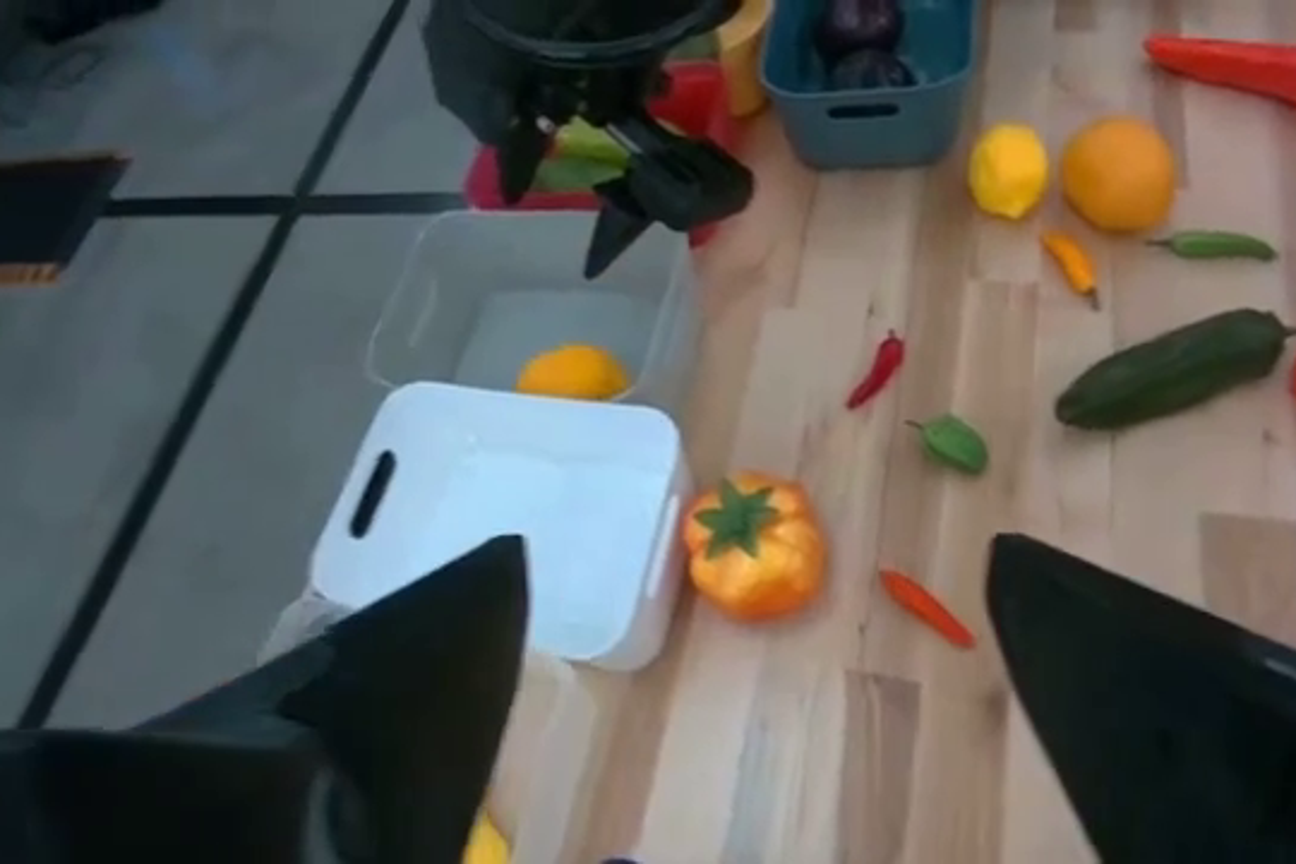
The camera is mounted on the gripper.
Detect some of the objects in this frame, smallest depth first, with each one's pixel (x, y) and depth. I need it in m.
orange pumpkin: [754, 543]; 0.398 m
small red chili pepper: [910, 596]; 0.418 m
white plastic bin: [548, 759]; 0.436 m
small green pepper: [949, 440]; 0.442 m
orange fruit: [1119, 174]; 0.464 m
small green pepper: [1184, 243]; 0.476 m
small orange chili pepper: [1071, 258]; 0.487 m
small red chili pepper: [889, 354]; 0.488 m
yellow lemon: [577, 370]; 0.492 m
yellow lemon: [1009, 171]; 0.494 m
white plastic bin: [596, 495]; 0.501 m
blue gray plastic bin: [870, 128]; 0.531 m
purple eggplant: [870, 68]; 0.548 m
clear plastic container: [478, 294]; 0.589 m

